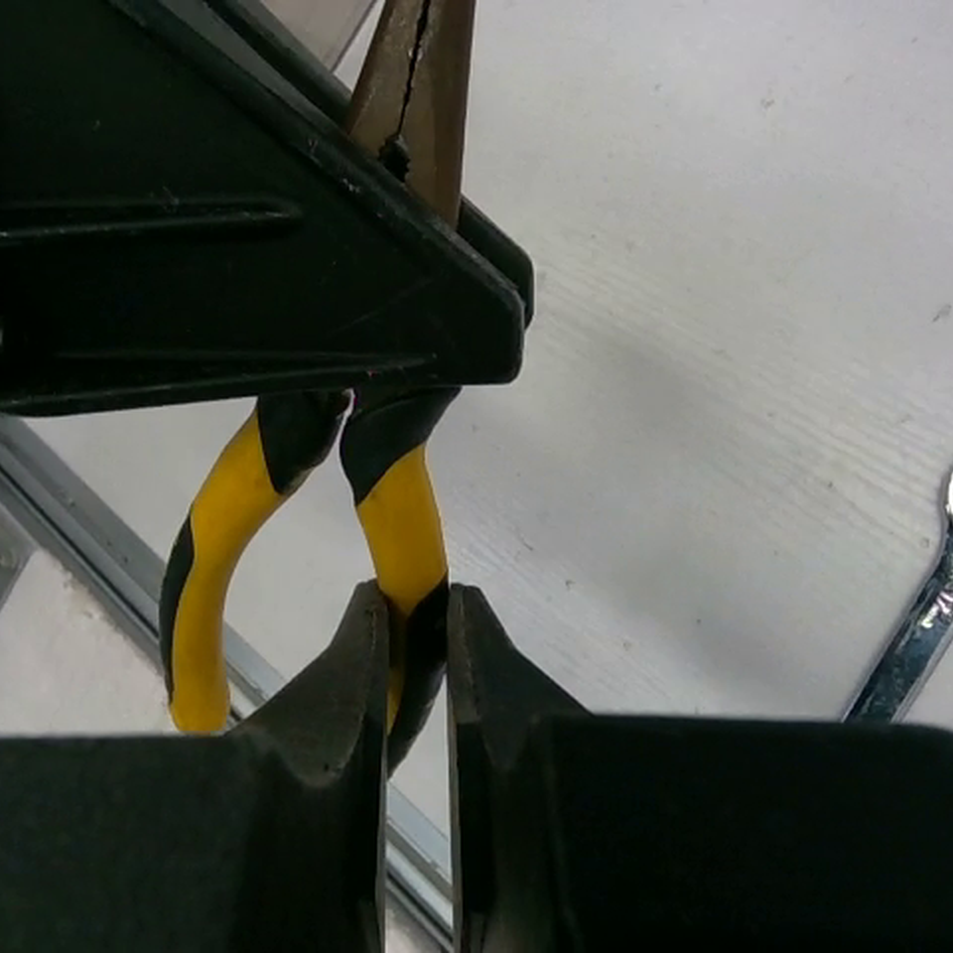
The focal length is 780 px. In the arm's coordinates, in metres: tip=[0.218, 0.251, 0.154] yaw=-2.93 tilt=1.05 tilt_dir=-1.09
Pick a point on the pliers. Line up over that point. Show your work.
Pliers: at (406, 118)
Spot straight below the gripper: (603, 600)
Error right in the image ~ 0.022 m (measured in the arm's xy plane; from this camera angle, the point appears left of the landing spot)
Error up in the image ~ 0.067 m
Image right, in the arm's axes = (cos(yaw), sin(yaw)) = (cos(-2.93), sin(-2.93)) = (-0.978, -0.210)
Image up, in the arm's axes = (-sin(yaw), cos(yaw)) = (0.210, -0.978)
Move = error right * image right + error up * image up = 0.022 * (-0.978, -0.210) + 0.067 * (0.210, -0.978) = (-0.007, -0.070) m
New position = tip + move = (0.218, 0.251) + (-0.007, -0.070) = (0.211, 0.181) m
Distance to move = sqrt((-0.007)**2 + (-0.070)**2) = 0.070 m
Lined up to begin with (within 0.02 m)? 0.070 >= 0.02, so no
